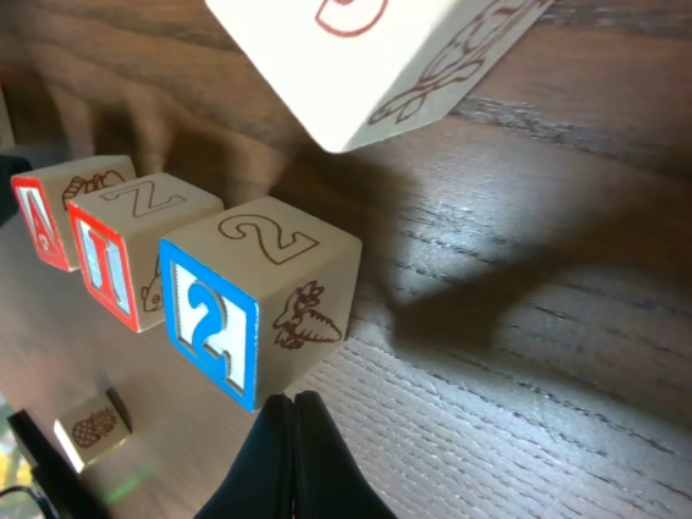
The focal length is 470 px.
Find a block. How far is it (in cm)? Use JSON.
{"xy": [260, 261], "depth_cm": 8.6}
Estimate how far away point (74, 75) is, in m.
0.154
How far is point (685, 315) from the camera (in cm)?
6.0
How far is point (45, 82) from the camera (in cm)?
17.2
